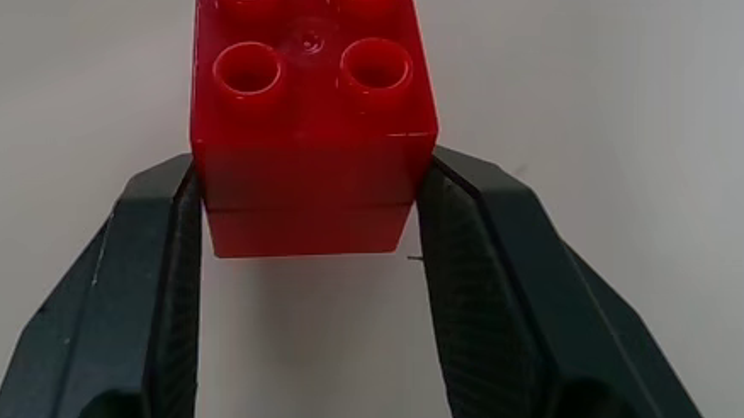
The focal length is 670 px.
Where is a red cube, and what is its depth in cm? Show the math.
Location: (311, 116)
Edge pixels: (191, 108), (432, 101)
Size in pixels = √((432 - 191)² + (108 - 101)²) = 241 px
Real size ≈ 3.1 cm
Distance from the camera = focal length · real size / size in pixels = 670 · 3.1 / 241 = 8.6 cm
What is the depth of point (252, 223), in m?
0.098
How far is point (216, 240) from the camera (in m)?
0.101
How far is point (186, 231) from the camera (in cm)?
7.6
